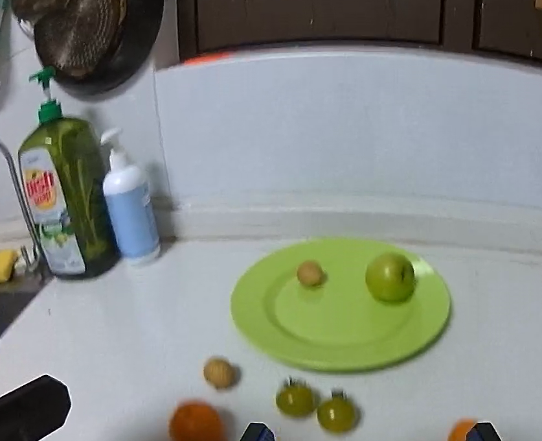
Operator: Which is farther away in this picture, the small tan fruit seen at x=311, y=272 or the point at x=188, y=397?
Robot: The small tan fruit seen at x=311, y=272
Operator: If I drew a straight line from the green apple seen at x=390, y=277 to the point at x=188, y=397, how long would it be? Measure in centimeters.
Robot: 21.9 cm
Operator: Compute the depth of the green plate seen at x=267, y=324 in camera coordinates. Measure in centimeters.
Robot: 36.9 cm
